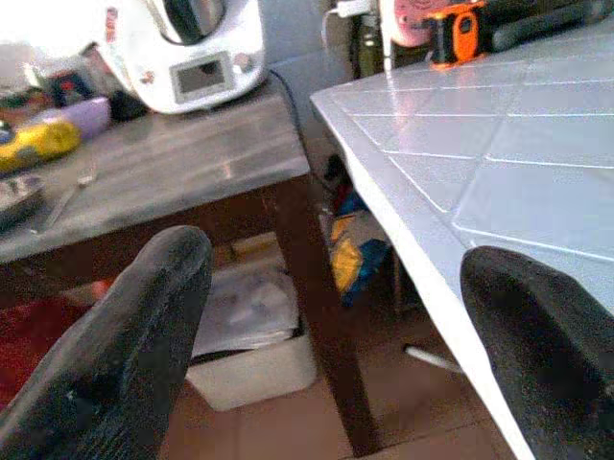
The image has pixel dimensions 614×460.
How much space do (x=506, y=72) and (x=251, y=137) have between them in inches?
14.49

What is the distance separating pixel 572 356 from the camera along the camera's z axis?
0.206 feet

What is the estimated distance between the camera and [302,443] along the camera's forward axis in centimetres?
90.0

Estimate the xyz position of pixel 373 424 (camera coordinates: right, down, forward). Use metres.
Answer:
(0.132, 0.401, 0.793)

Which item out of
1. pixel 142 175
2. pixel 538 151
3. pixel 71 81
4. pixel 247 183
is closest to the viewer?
pixel 538 151

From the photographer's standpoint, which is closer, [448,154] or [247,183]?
[448,154]

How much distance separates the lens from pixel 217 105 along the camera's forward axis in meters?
0.796

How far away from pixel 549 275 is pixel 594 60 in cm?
55.4

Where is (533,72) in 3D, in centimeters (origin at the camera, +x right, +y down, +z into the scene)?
(29.4, -20.6, 50.5)

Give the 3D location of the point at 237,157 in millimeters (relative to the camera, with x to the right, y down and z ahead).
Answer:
(-92, -92, 499)

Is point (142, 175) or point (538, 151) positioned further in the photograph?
point (142, 175)

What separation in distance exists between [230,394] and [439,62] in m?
0.904

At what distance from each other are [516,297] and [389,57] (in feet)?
2.407

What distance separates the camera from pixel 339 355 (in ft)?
2.165

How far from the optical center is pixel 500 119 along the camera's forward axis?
1.311 ft

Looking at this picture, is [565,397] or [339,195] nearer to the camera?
[565,397]

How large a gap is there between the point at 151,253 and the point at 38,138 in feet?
2.671

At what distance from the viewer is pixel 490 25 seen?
2.070ft

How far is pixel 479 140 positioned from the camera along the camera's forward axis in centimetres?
36.7

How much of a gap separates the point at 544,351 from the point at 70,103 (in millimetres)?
1106

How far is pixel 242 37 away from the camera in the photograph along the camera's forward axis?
76.4 cm

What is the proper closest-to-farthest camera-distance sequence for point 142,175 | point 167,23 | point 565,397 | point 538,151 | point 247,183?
1. point 565,397
2. point 538,151
3. point 247,183
4. point 142,175
5. point 167,23

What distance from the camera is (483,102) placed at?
454 millimetres
